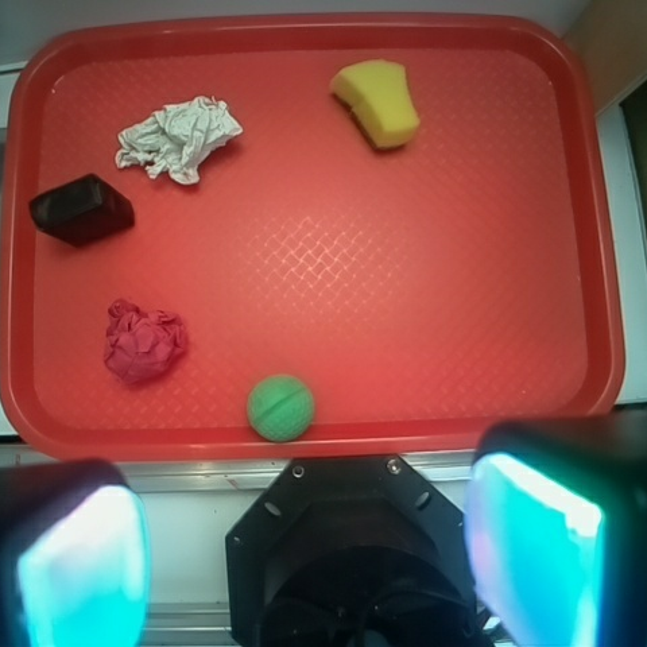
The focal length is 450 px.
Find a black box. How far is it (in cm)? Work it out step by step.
Pixel: (81, 210)
Opposite edges: (38, 229), (122, 196)
Size in the image = sqrt((122 - 38)^2 + (229 - 196)^2) = 90 px
Actual size: about 5.3 cm
Distance = focal length * actual size / size in the image = 450 * 5.3 / 90 = 26.5 cm
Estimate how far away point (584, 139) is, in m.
0.299
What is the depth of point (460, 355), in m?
0.292
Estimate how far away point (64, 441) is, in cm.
27.2
